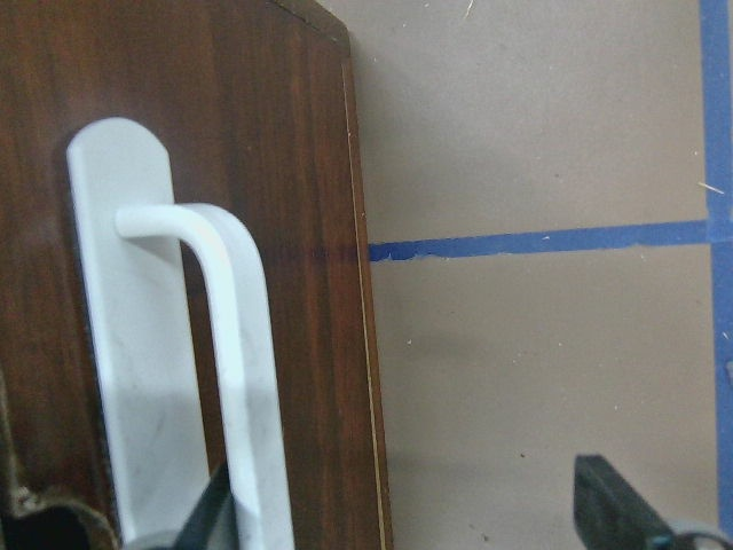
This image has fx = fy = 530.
Operator: What's the camera-distance offset of the point at [454, 156] beyond the point at [44, 197] in mm? Digits only.
Robot: 143
Operator: Range to the white bar handle @ [247, 378] in mm? Digits only.
Robot: 120
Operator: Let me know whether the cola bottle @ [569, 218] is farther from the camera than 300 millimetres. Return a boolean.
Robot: no cola bottle in this image
Operator: How far is it from the point at [493, 403] over to the point at [147, 391] in mm? Digits only.
Robot: 181
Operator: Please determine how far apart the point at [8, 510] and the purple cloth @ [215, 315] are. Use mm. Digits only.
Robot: no purple cloth in this image
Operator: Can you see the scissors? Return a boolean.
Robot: false
